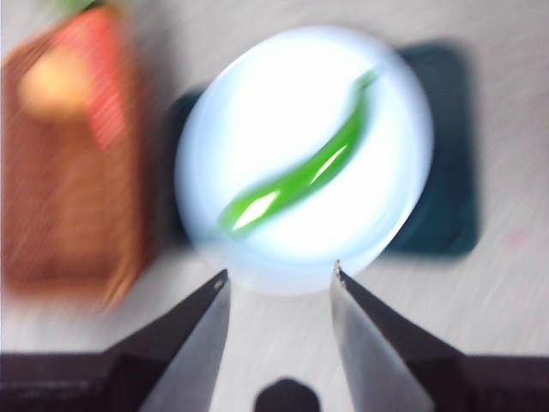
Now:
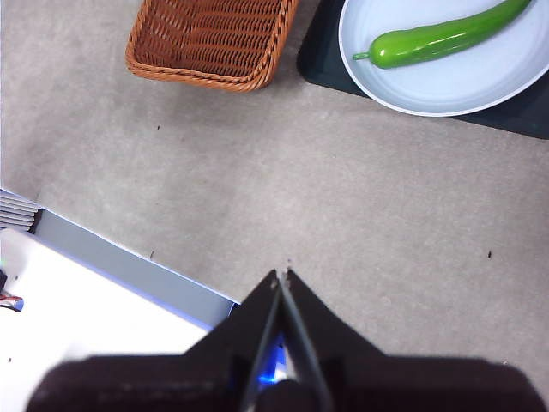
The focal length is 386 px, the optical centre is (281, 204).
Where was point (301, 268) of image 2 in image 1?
out of view
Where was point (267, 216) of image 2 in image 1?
out of view
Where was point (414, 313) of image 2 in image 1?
out of view
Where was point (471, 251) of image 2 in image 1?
out of view
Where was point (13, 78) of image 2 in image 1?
out of view
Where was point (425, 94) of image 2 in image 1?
[306, 243]
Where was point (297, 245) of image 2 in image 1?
out of view
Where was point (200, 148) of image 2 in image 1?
hidden
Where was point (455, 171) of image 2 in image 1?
hidden
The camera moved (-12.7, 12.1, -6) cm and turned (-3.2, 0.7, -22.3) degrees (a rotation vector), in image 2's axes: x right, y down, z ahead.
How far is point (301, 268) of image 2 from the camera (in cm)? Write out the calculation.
Match in image 1: out of view, so can't triangulate
Depth ≈ 38.0 cm
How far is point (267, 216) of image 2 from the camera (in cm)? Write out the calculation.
Match in image 1: out of view, so can't triangulate
Depth ≈ 40.6 cm
